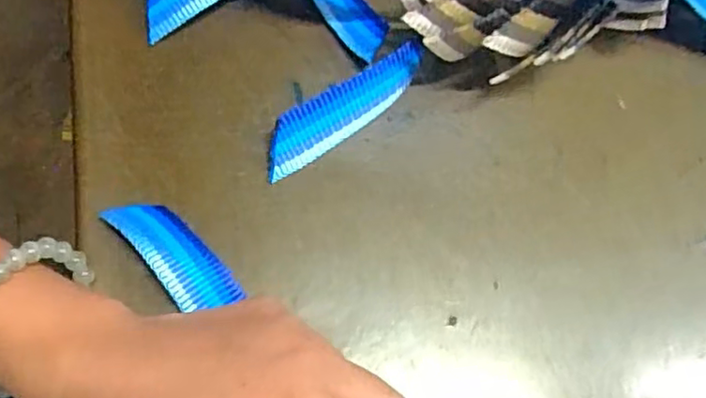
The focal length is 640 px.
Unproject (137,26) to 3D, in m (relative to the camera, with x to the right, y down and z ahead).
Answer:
(-0.106, -0.084, 0.310)

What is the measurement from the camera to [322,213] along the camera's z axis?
0.931 ft

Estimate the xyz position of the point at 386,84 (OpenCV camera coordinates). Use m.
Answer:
(0.015, -0.052, 0.295)

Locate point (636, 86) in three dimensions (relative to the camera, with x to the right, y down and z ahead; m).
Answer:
(0.137, -0.054, 0.323)

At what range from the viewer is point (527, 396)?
0.882 ft

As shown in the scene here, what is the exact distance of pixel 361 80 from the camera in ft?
0.939

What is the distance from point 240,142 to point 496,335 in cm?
14.3

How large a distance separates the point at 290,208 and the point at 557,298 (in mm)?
124

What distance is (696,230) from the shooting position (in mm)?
303

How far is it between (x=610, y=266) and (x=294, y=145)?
15.1cm

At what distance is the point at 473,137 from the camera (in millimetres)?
305

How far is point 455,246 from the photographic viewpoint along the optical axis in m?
0.283

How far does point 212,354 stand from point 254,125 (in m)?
0.122

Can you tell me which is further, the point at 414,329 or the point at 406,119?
the point at 406,119

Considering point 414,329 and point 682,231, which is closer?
point 414,329

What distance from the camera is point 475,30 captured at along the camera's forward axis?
0.276 meters

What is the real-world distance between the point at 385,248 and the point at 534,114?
0.098m

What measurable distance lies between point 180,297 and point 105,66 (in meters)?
0.124

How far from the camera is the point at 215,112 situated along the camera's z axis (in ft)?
0.981

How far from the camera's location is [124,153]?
287 mm
